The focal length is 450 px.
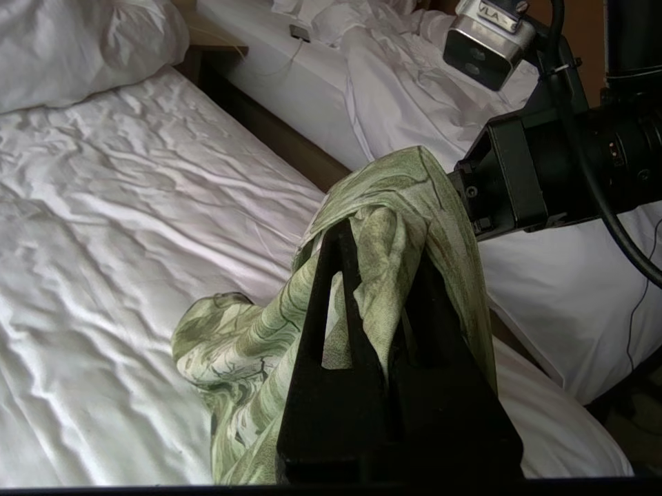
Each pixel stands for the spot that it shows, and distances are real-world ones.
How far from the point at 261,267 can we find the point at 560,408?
0.449m

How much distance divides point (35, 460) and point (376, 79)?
1270mm

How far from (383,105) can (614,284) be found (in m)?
0.779

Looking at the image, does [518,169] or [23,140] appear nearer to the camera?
[518,169]

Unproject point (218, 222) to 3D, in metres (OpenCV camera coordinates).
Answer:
(-0.174, -0.038, 0.679)

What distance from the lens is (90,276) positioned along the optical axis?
529 mm

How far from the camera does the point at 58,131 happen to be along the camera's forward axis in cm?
74.6

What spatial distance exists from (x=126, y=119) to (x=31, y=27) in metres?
0.197

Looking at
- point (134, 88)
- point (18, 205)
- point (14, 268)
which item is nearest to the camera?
point (14, 268)

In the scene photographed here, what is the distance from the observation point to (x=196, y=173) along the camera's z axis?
764 millimetres

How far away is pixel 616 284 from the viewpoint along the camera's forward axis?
1.043 metres

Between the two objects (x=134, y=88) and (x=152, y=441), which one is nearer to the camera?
(x=152, y=441)

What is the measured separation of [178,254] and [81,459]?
287 millimetres

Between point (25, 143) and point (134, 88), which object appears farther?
point (134, 88)

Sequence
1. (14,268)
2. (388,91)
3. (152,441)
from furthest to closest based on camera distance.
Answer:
(388,91), (14,268), (152,441)

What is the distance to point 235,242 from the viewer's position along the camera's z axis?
65.4 cm

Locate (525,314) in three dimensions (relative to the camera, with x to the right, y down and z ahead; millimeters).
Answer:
(513, 177, 1178)

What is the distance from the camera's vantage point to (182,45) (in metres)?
1.160

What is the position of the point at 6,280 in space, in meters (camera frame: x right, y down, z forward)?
(-0.370, 0.037, 0.493)

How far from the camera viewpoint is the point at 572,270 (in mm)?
1080

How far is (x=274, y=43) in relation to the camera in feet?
5.195

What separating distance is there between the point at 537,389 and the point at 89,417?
1.788 feet

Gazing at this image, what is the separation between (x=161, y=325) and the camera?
509mm
